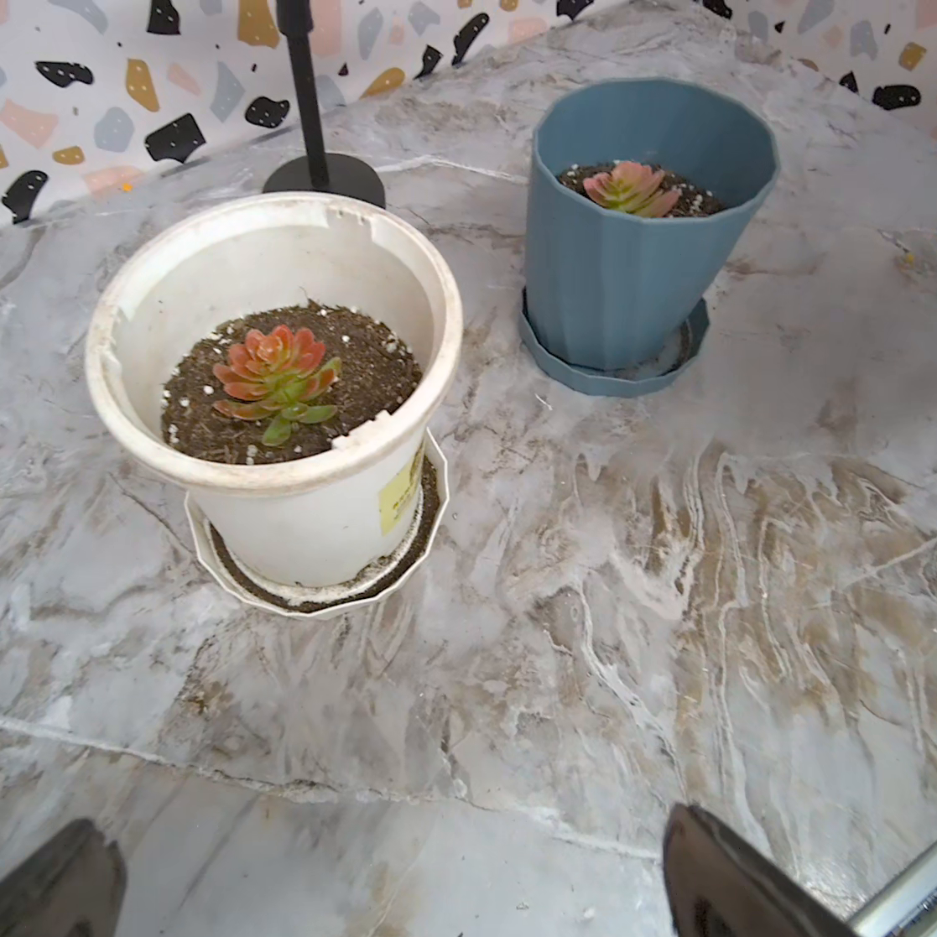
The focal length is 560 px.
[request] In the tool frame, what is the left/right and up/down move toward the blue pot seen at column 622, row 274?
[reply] right by 5.2 inches, up by 2.5 inches
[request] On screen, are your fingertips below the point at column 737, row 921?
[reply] no
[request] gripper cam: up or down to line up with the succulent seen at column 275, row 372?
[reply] up
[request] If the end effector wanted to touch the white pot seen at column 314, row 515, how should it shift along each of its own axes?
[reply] left by 1.4 inches, down by 1.0 inches, forward by 6.7 inches
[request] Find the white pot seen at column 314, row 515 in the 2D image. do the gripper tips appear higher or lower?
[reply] lower
